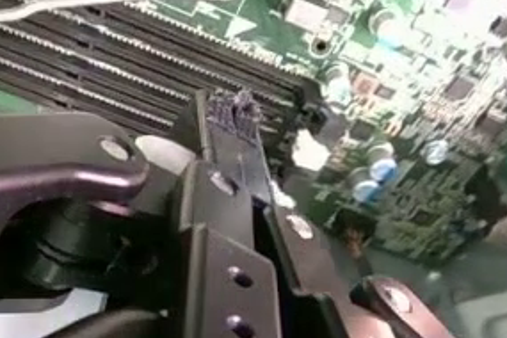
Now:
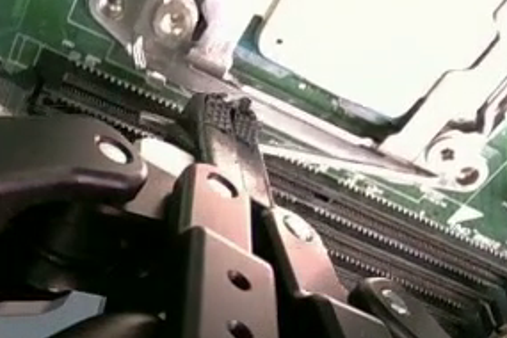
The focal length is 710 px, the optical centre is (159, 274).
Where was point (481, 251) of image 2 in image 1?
[265, 65]
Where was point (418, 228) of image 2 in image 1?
[200, 43]
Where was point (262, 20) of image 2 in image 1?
out of view
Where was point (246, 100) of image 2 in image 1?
out of view
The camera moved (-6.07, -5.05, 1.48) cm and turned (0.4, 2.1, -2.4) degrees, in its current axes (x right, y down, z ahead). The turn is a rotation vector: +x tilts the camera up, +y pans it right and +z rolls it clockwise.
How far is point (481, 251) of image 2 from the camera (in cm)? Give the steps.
Match in image 1: (265, 65)
Lens distortion: small
Corrected for the turn = (265, 65) rotated by (-0.4, -2.1, 2.4) degrees = (247, 75)
Shift in x = 247 − 481 = -234 px
Pixels from centre = 247 − 159 = 88 px
Depth = (focal length × move right − pixels from centre × move ahead) ÷ shift = (710 × (-6.07) − 88 × 1.48) ÷ (-234) = (-4309.7 − 130.24) ÷ (-234) = -4439.94 ÷ (-234) = 19.0 cm
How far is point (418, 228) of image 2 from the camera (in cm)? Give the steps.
Match in image 1: (200, 43)
Lens distortion: small
Corrected for the turn = (200, 43) rotated by (-0.4, -2.1, 2.4) degrees = (183, 50)
Shift in x = 183 − 418 = -235 px
Pixels from centre = 183 − 159 = 24 px
Depth = (focal length × move right − pixels from centre × move ahead) ÷ shift = (710 × (-6.07) − 24 × 1.48) ÷ (-235) = (-4309.7 − 35.52) ÷ (-235) = -4345.22 ÷ (-235) = 18.5 cm
